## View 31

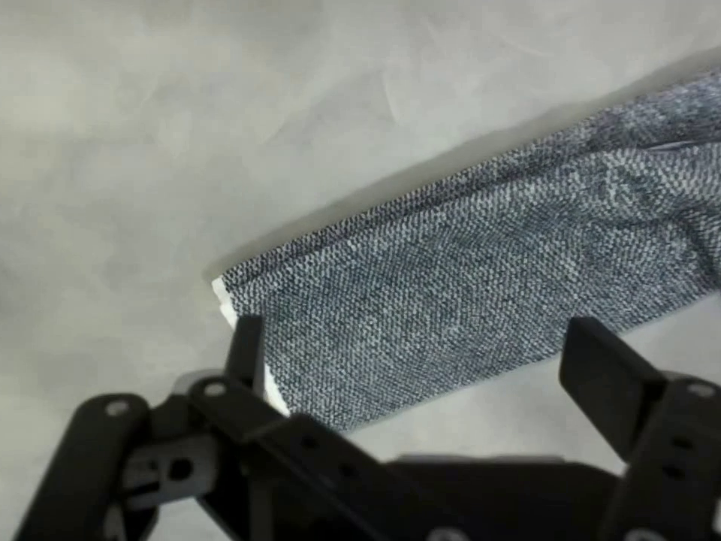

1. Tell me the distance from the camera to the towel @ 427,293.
0.328 m.
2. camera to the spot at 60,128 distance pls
0.288 m.
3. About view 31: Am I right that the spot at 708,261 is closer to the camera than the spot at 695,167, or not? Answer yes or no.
No.
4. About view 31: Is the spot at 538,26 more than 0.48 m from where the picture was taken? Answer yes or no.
No.
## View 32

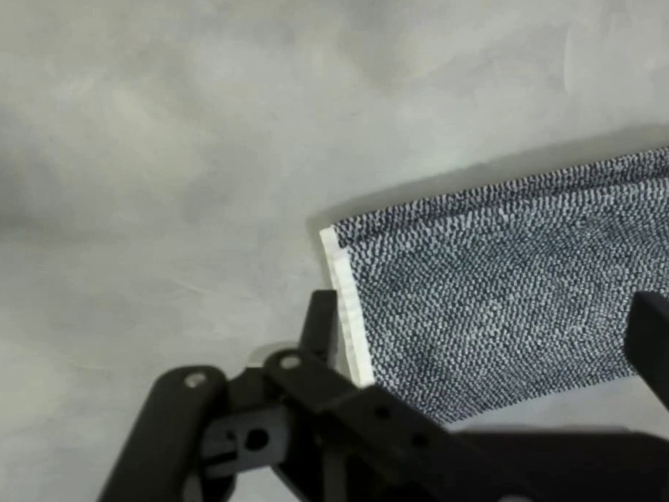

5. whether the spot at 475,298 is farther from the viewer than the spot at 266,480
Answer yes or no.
No.
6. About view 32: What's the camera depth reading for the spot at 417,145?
0.261 m.
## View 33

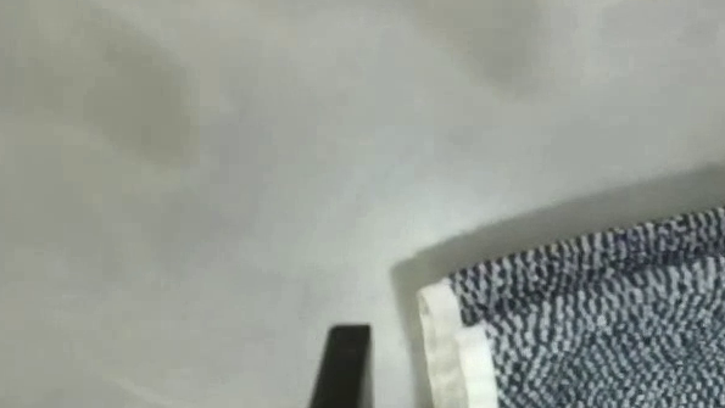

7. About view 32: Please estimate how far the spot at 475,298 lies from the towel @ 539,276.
0.036 m.
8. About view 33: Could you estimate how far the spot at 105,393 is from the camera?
0.225 m.
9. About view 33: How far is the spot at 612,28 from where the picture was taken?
0.223 m.
